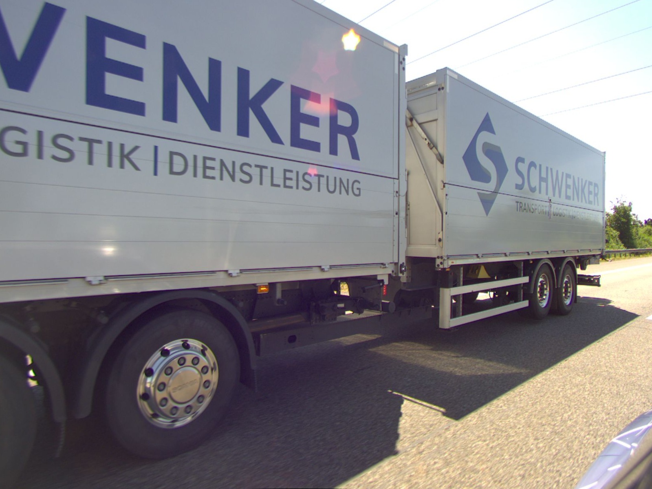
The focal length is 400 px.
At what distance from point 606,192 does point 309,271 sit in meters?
9.62

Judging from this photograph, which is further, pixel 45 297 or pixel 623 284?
pixel 623 284

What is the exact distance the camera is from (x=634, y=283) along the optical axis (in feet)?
47.6

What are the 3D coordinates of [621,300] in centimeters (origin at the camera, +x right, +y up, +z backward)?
(722, -131, -1040)

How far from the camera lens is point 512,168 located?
6.38m

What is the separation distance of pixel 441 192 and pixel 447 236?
22.0 inches

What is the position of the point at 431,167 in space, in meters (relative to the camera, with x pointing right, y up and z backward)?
(1.44, 1.02, -5.63)

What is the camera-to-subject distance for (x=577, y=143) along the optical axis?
848 cm

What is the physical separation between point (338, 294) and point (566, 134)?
5.30 meters

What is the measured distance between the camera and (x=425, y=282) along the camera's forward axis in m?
5.84

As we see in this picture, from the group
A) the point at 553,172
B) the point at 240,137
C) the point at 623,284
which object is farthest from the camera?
the point at 623,284

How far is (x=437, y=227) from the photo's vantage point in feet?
18.3

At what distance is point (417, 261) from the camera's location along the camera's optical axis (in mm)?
5698

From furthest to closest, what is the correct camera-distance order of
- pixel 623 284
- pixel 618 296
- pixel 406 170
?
pixel 623 284
pixel 618 296
pixel 406 170

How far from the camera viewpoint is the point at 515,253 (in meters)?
6.54

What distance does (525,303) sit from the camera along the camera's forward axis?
6884 millimetres

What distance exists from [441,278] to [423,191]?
1.94 meters

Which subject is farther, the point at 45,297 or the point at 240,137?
the point at 240,137

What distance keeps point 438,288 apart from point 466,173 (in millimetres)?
1892

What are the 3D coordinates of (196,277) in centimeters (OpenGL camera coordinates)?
(-87, -21, -266)

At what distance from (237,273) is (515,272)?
642 cm

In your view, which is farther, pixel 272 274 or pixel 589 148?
pixel 589 148

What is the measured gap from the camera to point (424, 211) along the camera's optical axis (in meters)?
5.65
